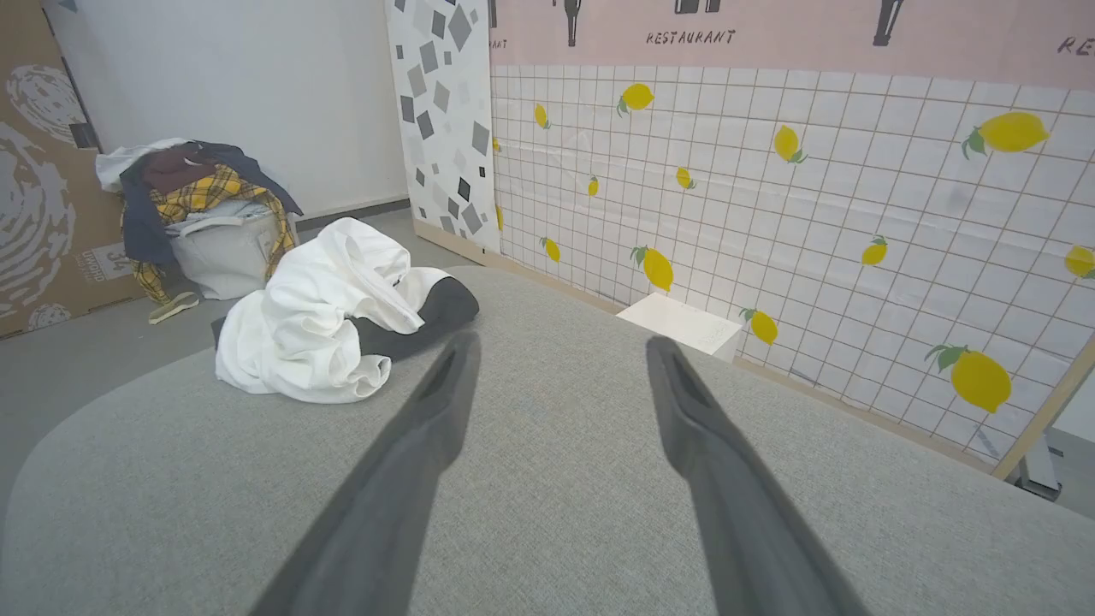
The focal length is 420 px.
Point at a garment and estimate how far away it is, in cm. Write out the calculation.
Pixel: (347, 276)
Edge pixels: (280, 392), (379, 233)
Size in pixels = sqrt((379 - 280)**2 + (392 - 233)**2) = 187 px
True size ~ 16.4 cm
Distance = focal length * true size / size in pixels = 420 * 16.4 / 187 = 36.8 cm
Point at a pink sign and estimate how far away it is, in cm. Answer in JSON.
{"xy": [849, 35], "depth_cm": 56.6}
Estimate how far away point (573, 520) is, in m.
0.236
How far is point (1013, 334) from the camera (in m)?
0.540
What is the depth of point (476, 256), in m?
1.393
